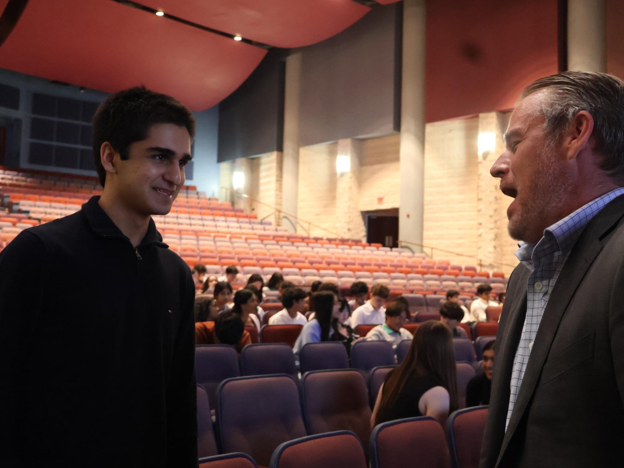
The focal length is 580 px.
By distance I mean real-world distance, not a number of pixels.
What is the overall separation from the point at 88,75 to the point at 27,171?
3704mm

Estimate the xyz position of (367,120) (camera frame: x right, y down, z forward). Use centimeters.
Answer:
(162, -331, 1681)

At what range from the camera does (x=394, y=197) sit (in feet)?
55.7

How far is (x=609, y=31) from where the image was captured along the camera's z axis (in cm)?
1247

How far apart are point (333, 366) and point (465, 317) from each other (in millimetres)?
4098

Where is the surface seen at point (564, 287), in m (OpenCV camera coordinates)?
(0.46, 0.10, 1.04)

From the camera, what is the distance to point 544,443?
0.96 meters

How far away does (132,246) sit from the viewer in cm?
148

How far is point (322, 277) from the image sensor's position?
1079 cm

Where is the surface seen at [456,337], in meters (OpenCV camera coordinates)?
(1.35, 0.97, 5.38)

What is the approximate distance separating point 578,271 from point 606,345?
0.52 ft

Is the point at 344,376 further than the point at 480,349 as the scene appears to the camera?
No

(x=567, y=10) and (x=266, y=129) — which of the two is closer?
(x=567, y=10)

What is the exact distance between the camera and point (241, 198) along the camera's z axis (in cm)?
2171

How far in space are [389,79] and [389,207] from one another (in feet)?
11.9

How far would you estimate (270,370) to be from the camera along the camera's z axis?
421 centimetres

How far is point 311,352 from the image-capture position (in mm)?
4415

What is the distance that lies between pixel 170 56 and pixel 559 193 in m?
16.8

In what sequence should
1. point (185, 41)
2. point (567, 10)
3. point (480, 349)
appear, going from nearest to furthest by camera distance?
point (480, 349) → point (567, 10) → point (185, 41)

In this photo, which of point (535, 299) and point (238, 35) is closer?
point (535, 299)

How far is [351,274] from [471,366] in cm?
679

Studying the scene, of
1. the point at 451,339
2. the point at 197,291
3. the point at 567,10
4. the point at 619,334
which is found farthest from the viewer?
the point at 567,10

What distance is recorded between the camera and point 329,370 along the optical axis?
3.54 metres
